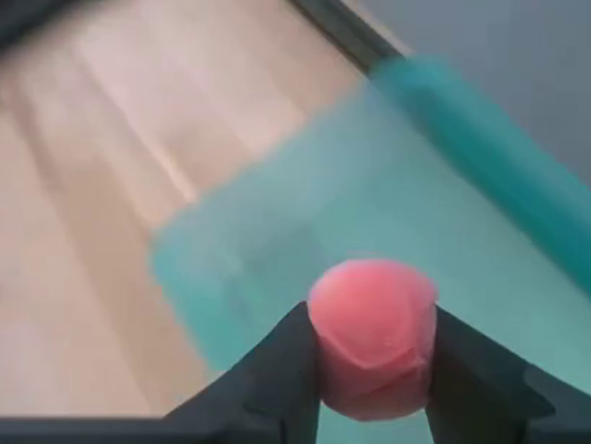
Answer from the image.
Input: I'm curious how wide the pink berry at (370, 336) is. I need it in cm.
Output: 2.3 cm
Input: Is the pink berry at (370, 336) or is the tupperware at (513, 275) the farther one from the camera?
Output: the tupperware
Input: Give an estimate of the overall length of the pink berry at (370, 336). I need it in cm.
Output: 3.2 cm
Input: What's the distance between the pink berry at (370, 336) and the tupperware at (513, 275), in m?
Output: 0.202 m
